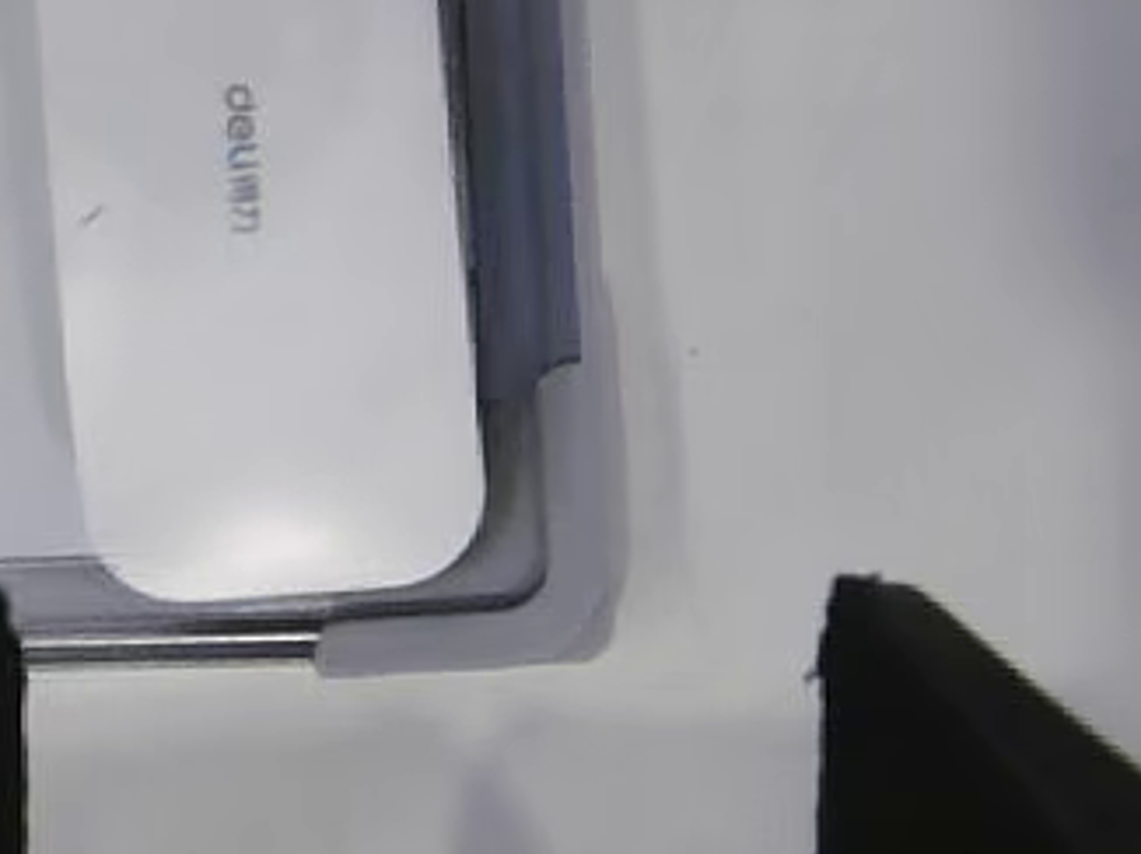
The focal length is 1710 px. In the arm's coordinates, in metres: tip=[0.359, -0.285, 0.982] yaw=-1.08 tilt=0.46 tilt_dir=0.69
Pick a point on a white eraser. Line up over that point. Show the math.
White eraser: at (253, 173)
Going straight down, the gripper lands at: (480, 527)
Error right in the image: about -0.033 m
Error up in the image: about 0.052 m
Image right, in the arm's axes = (cos(yaw), sin(yaw)) = (cos(-1.08), sin(-1.08)) = (0.471, -0.882)
Image up, in the arm's axes = (-sin(yaw), cos(yaw)) = (0.882, 0.471)
Move = error right * image right + error up * image up = -0.033 * (0.471, -0.882) + 0.052 * (0.882, 0.471) = (0.030, 0.054) m
Goal = tip + move = (0.359, -0.285) + (0.030, 0.054) = (0.389, -0.231) m
Length of the move = sqrt(0.030^2 + 0.054^2) = 0.062 m
Lined up already (within 0.02 m)? 0.062 >= 0.02, so no
